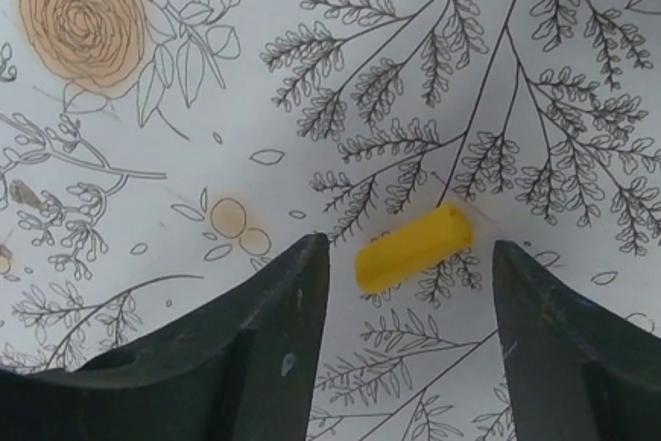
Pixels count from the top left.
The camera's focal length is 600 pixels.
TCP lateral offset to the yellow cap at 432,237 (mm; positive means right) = +6
